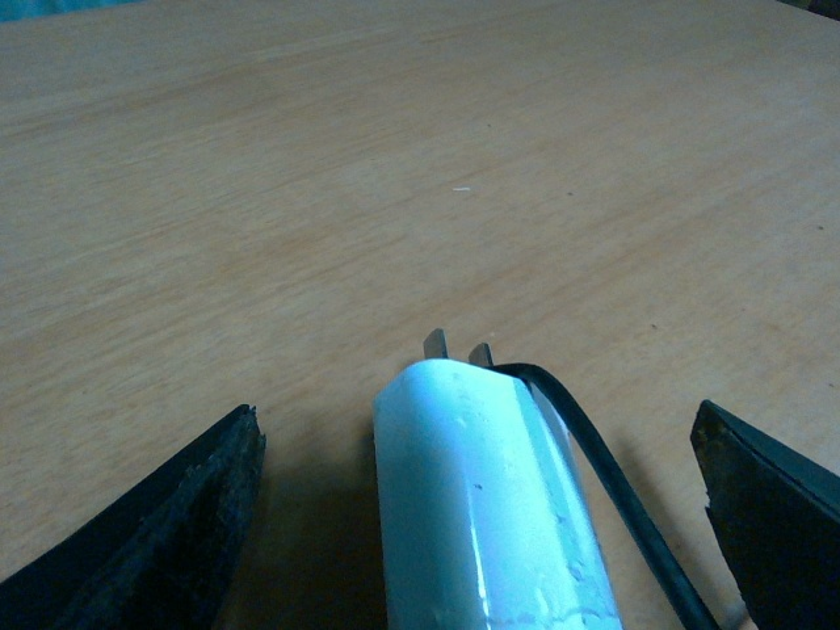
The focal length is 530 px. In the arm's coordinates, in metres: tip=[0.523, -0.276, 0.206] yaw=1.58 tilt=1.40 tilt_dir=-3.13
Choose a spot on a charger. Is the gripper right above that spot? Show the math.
Charger: pixel (479, 504)
Going straight down, the gripper lands at: (465, 432)
Offset right in the image: about 0.001 m
Offset up in the image: about -0.020 m
Image right, in the arm's axes = (cos(yaw), sin(yaw)) = (cos(1.58), sin(1.58)) = (-0.009, 1.000)
Image up, in the arm's axes = (-sin(yaw), cos(yaw)) = (-1.000, -0.009)
Move = offset right * image right + offset up * image up = 0.001 * (-0.009, 1.000) + (-0.020) * (-1.000, -0.009) = (0.020, 0.001) m
Goal = tip + move = (0.523, -0.276) + (0.020, 0.001) = (0.543, -0.275) m
Length of the move = sqrt(0.020^2 + 0.001^2) = 0.02002 m
Lined up (within 0.02 m)? 0.02002 >= 0.02, so no
